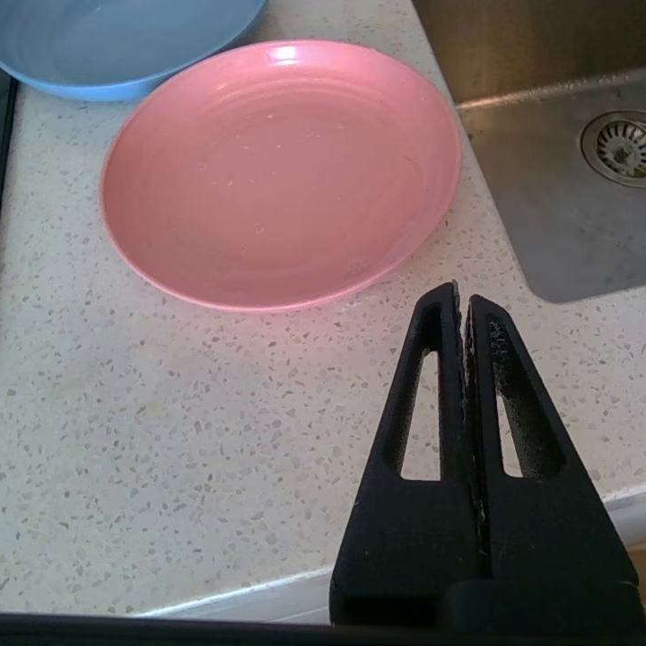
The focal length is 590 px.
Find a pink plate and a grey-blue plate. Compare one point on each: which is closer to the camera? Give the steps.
Pink plate: at (284, 162), depth ~ 37.1 cm
Grey-blue plate: at (93, 50), depth ~ 43.8 cm
Depths: 37.1 < 43.8
Answer: pink plate
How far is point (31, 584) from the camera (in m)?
0.254
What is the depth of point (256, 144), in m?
0.380
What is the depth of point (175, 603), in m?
0.248
